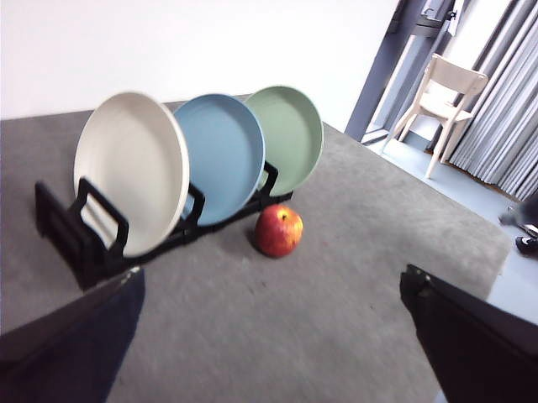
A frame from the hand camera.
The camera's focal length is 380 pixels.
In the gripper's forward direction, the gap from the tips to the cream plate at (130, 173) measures 15.1 in.
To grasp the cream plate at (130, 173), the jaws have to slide left.
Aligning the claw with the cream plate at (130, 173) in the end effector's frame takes 7.7 in left and 2.9 in down.
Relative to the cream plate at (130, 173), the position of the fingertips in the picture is lower.
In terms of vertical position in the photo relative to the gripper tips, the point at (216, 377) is further down.
